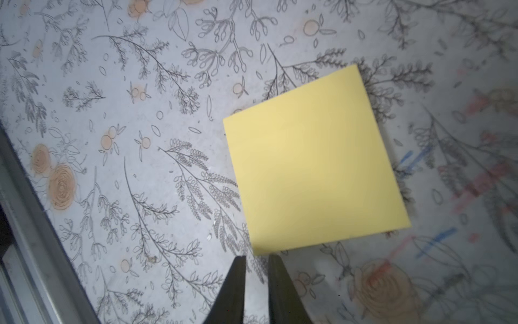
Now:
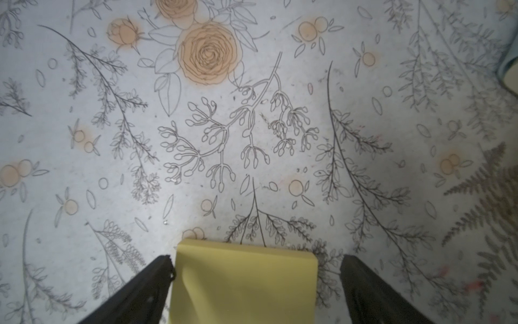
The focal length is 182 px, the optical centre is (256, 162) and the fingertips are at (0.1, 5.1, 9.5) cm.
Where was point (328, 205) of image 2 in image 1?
[351, 23]
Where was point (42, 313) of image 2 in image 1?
[152, 224]
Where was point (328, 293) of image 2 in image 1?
[387, 104]
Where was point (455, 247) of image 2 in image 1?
out of view
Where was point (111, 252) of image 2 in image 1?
[181, 161]
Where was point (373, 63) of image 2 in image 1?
out of view
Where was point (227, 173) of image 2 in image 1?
[244, 53]
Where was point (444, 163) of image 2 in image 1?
out of view
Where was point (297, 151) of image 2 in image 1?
out of view
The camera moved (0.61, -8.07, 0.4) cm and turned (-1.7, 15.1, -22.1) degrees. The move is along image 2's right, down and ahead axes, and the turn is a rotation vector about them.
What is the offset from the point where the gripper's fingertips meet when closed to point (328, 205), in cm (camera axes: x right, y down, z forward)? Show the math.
Same point in image 1: (351, 23)
Lens distortion: small
Corrected for the turn = (351, 23) rotated by (1.7, -15.1, 22.1) degrees = (338, 65)
Disparity in y = 65 − 205 = -140 px
Pixels from centre = 65 − 162 = -97 px
Depth = (focal length × move down − pixels from centre × move ahead) / disparity = (182 × (-8.07) − (-97) × 0.4) / (-140) = (-1468.74 − (-38.8)) / (-140) = -1429.94 / (-140) = 10.2 cm
Right of the camera = (x − centre x) × depth / focal length = (328 − 256) × 10.2 / 182 = 4.0 cm
Down from the camera = (y − centre y) × depth / focal length = (205 − 162) × 10.2 / 182 = 2.4 cm
Offset = (right, down, depth) − fingertips = (4.0, 2.4, 10.2) − (0.1, 5.1, 9.5) = (3.9, -2.7, 0.7) cm
Between the fingers? no
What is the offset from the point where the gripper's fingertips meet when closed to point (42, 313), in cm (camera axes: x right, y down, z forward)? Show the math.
Same point in image 1: (152, 224)
Lens distortion: small
Corrected for the turn = (152, 224) rotated by (1.7, -15.1, 22.1) degrees = (57, 168)
Disparity in y = 168 − 313 = -145 px
Pixels from centre = 168 − 162 = 6 px
Depth = (focal length × move down − pixels from centre × move ahead) / disparity = (182 × (-8.07) − 6 × 0.4) / (-145) = (-1468.74 − 2.4) / (-145) = -1471.14 / (-145) = 10.1 cm
Right of the camera ≈ -11.9 cm
Down from the camera ≈ 7.9 cm
Offset = (right, down, depth) − fingertips = (-11.9, 7.9, 10.1) − (0.1, 5.1, 9.5) = (-12.0, 2.8, 0.6) cm
Between the fingers? no
